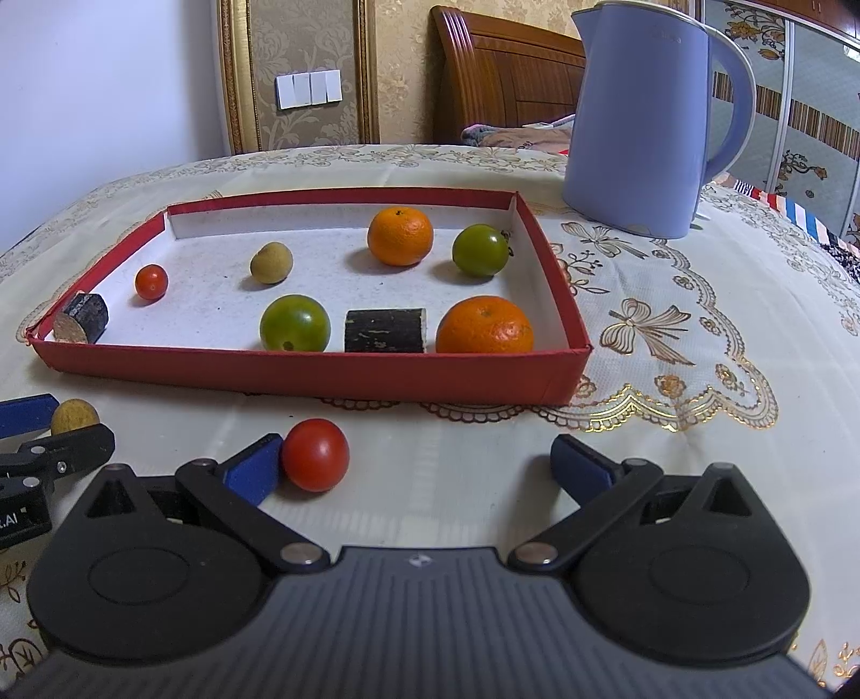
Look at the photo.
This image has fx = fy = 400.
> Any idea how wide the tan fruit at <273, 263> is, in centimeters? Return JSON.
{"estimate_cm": 2.9}
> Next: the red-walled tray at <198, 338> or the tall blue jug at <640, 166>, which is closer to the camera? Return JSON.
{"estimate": "red-walled tray"}
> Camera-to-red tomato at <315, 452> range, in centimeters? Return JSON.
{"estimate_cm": 12.5}
